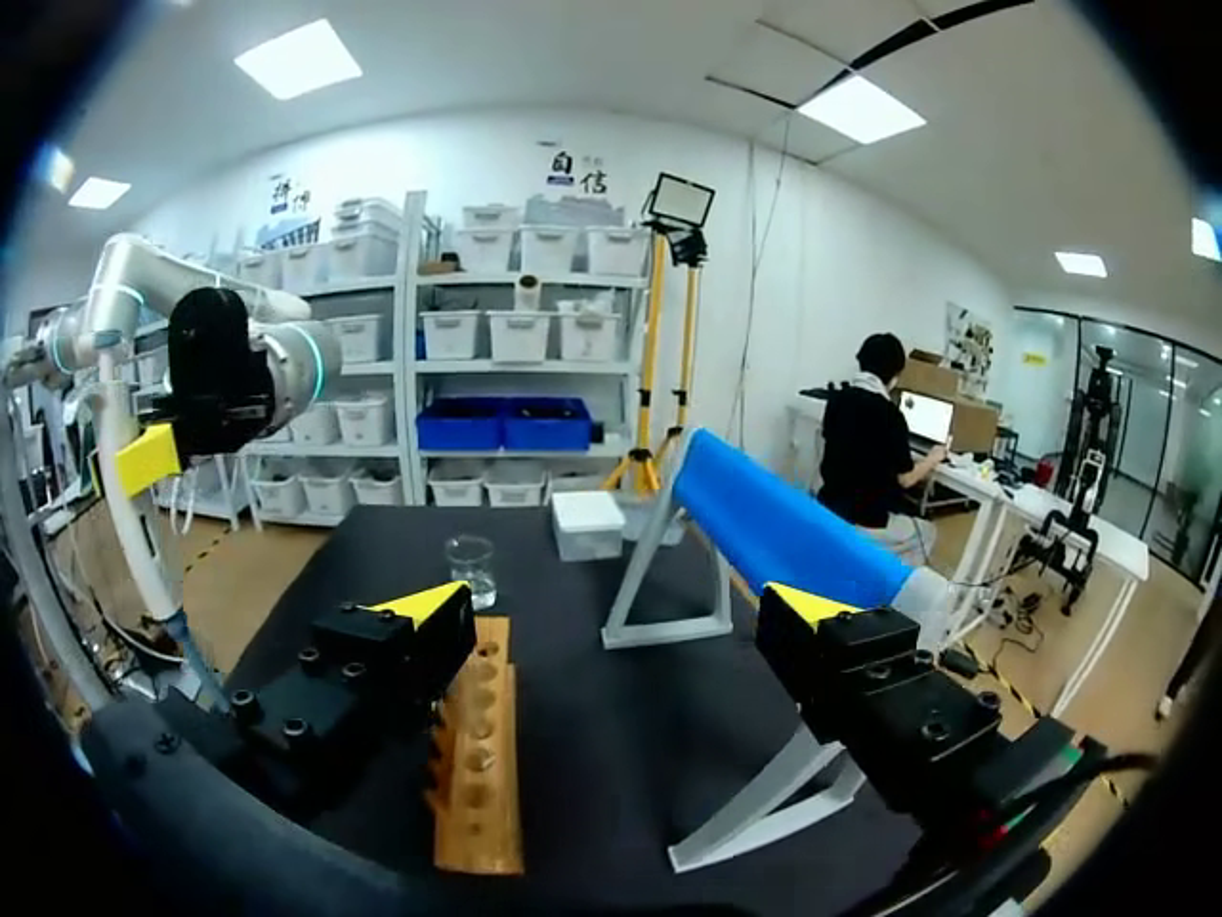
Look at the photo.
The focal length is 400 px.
Question: Measured side to side, is the white tip box at x=587, y=520 larger than 7.3 centimetres?
Answer: Yes

Question: Depth of the white tip box at x=587, y=520 from the viewer? Give it in cm. No need to be exact.
Answer: 63 centimetres

